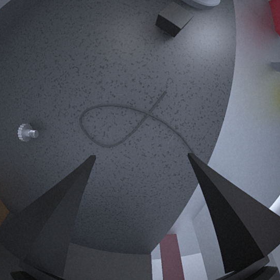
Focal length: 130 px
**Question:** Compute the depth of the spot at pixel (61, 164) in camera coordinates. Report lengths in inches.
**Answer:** Roughly 9.6 inches.

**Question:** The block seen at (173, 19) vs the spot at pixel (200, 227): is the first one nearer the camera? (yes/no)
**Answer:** Yes.

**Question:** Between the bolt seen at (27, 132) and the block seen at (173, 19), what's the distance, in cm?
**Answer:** Roughly 32.2 centimetres.

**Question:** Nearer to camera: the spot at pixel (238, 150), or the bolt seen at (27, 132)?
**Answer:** The bolt seen at (27, 132).

